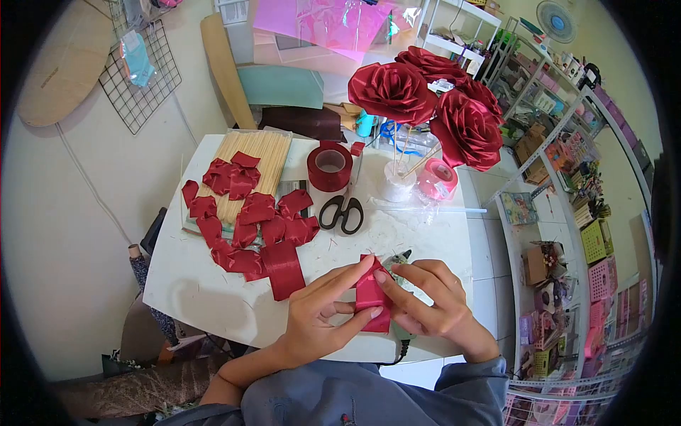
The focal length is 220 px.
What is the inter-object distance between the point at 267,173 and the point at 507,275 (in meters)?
1.397

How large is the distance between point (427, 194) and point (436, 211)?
0.041 meters

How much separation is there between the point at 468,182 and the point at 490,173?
1.571ft

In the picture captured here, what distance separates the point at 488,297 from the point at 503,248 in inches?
12.48

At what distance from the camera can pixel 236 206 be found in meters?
0.342

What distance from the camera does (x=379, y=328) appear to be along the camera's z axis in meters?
0.201

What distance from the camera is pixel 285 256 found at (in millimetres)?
320

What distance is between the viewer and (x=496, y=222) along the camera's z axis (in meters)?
1.134

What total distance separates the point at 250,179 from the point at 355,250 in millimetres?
216

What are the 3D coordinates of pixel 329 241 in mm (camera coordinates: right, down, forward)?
(-10, 54, 348)

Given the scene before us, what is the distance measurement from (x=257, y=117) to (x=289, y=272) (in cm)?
147.9

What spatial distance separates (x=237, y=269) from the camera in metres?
0.310

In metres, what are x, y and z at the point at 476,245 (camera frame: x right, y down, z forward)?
(0.852, 0.223, 1.114)

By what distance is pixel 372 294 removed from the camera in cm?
19.2

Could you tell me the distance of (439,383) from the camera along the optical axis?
10.13 inches

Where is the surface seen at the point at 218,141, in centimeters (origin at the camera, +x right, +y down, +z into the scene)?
(-26.4, -15.1, 42.8)

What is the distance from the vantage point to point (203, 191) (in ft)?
1.136

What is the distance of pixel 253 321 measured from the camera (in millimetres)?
279
